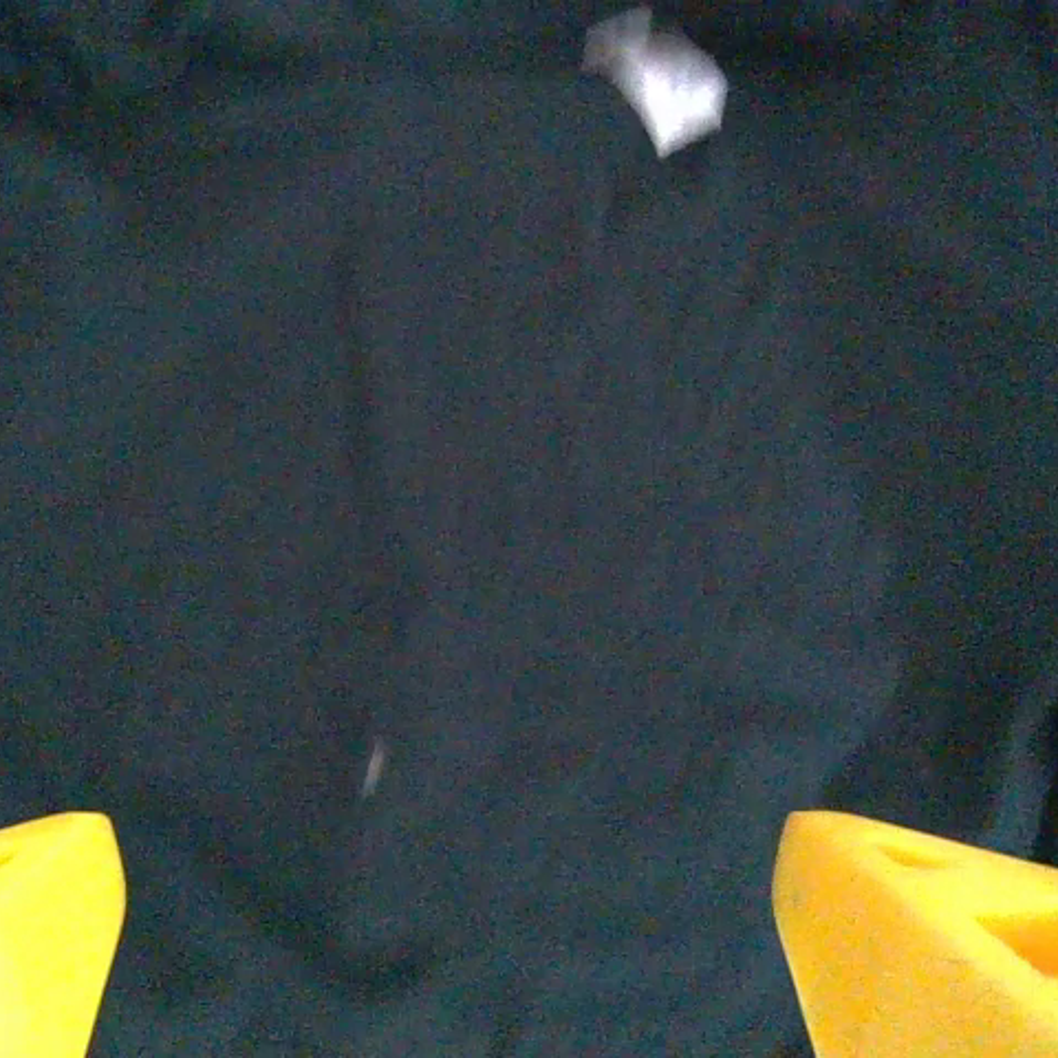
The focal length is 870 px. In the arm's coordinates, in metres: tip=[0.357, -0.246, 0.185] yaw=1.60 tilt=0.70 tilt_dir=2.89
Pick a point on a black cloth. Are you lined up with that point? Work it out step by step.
Black cloth: pixel (314, 406)
Spot straight below the gripper: (317, 770)
Offset right in the image ≈ -0.004 m
Offset up in the image ≈ 0.108 m
Image right, in the arm's axes = (cos(yaw), sin(yaw)) = (cos(1.60), sin(1.60)) = (-0.029, 1.000)
Image up, in the arm's axes = (-sin(yaw), cos(yaw)) = (-1.000, -0.029)
Move = offset right × image right + offset up × image up = -0.004 × (-0.029, 1.000) + 0.108 × (-1.000, -0.029) = (-0.108, -0.007) m
Target = tip + move = (0.357, -0.246) + (-0.108, -0.007) = (0.249, -0.253) m
Distance to move = √((-0.108)² + (-0.007)²) = 0.108 m
Lined up (within 0.02 m)? 0.108 ≥ 0.02, so no
